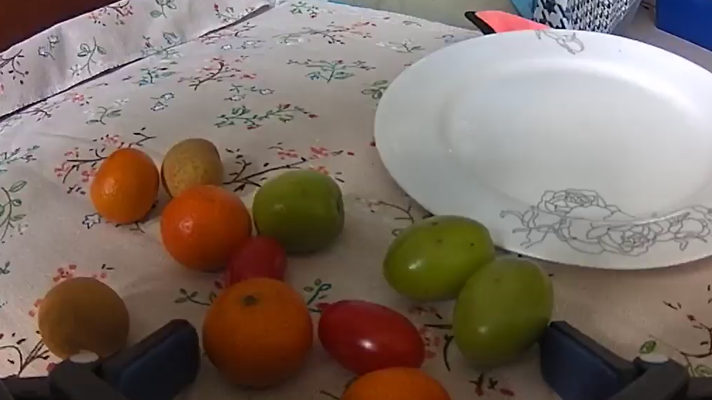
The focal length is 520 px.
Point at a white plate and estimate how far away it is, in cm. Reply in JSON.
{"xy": [592, 148], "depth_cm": 23.6}
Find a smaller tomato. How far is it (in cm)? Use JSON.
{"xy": [362, 335], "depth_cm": 13.9}
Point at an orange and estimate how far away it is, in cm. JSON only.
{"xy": [256, 329], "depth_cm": 13.3}
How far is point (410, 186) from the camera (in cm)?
21.0
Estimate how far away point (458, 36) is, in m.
0.40
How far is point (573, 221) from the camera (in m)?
0.19
